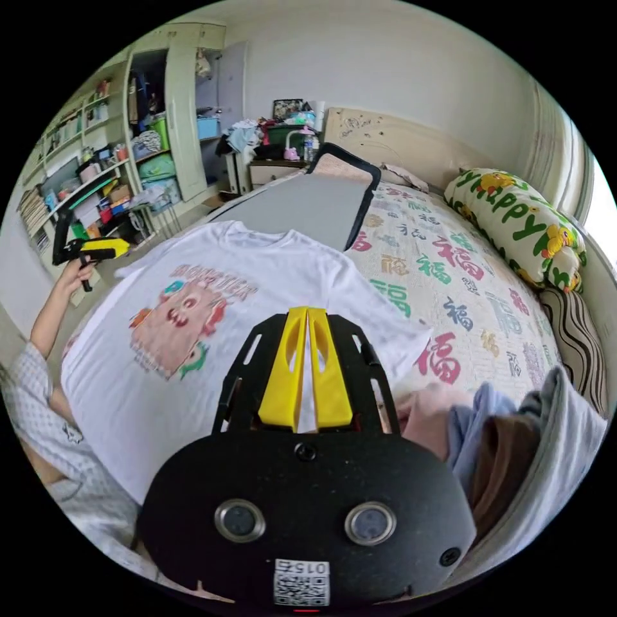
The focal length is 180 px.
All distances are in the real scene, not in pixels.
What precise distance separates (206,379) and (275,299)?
17.8 cm

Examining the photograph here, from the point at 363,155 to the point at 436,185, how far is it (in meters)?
0.787

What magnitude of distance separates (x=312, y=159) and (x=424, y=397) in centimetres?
193.1

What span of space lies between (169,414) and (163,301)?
24.0 cm

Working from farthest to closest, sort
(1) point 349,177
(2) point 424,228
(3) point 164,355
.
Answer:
1. (1) point 349,177
2. (2) point 424,228
3. (3) point 164,355

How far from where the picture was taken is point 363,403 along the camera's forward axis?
0.204ft

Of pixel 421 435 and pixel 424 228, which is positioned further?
pixel 424 228

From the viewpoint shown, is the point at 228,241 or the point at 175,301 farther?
the point at 228,241

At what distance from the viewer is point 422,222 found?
68.5 centimetres

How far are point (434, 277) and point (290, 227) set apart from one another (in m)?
0.437

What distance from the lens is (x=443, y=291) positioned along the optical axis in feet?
1.269

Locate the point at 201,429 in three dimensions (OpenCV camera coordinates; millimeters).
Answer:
(-140, 153, 181)

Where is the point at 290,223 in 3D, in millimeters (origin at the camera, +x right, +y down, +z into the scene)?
(-59, -276, 530)

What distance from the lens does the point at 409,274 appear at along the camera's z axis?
16.48 inches

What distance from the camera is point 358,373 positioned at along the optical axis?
0.074 meters

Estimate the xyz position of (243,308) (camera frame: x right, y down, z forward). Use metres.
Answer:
(-0.117, -0.007, 0.309)

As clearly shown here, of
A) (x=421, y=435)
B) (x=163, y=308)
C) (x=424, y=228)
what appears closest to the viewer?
(x=421, y=435)

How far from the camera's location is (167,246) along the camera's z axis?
44.6cm

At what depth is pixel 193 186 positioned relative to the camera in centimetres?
168.8

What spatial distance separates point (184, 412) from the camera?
0.191 meters

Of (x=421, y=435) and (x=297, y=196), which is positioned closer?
(x=421, y=435)

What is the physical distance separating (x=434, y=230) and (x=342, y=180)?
722 millimetres

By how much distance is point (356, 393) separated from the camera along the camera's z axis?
66mm
